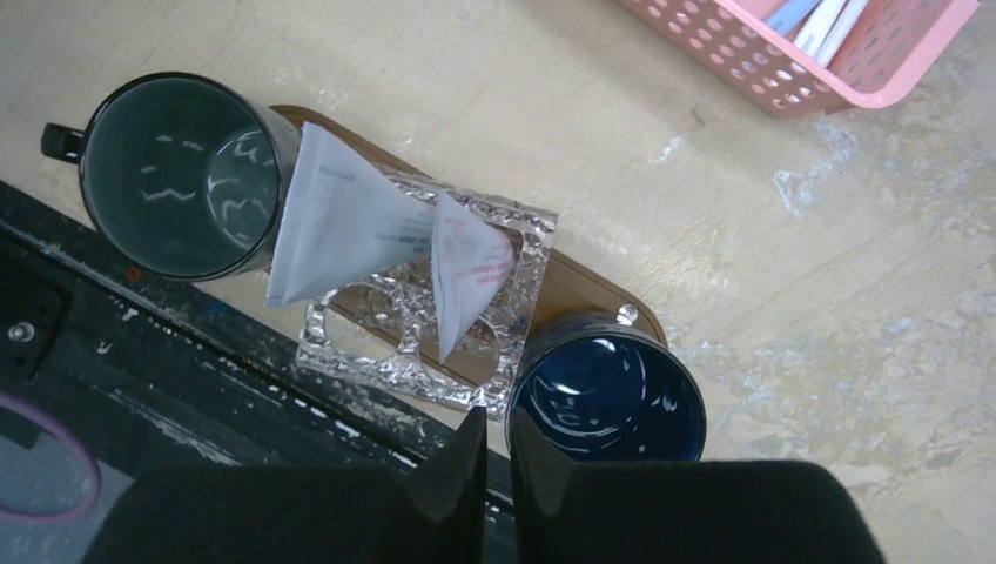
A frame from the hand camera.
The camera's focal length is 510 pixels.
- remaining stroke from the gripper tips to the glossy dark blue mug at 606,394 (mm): 95
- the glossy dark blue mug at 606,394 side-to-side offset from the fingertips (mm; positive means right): +62
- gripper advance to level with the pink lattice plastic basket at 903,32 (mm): 191
